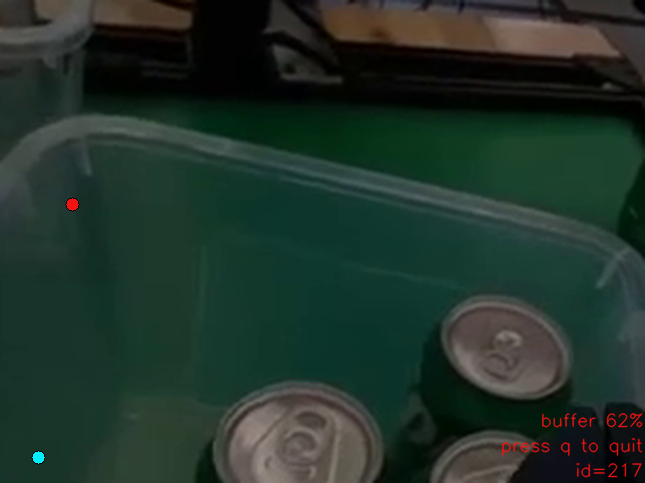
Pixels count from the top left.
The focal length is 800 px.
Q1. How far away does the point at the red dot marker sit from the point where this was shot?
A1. 0.343 m.

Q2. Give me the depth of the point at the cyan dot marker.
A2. 0.339 m.

